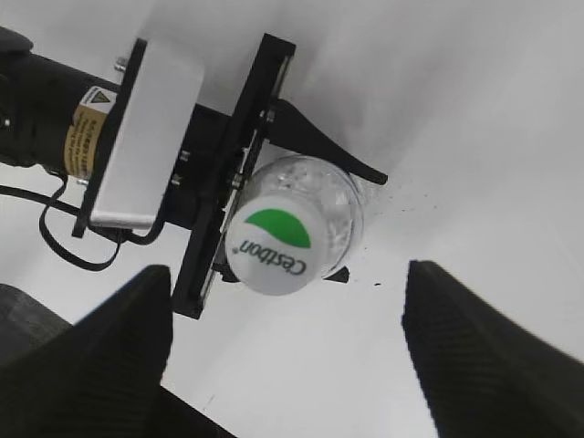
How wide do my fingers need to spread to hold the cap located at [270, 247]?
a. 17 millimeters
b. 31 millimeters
b. 31 millimeters
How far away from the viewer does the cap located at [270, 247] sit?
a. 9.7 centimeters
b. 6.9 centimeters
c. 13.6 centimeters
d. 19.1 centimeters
c. 13.6 centimeters
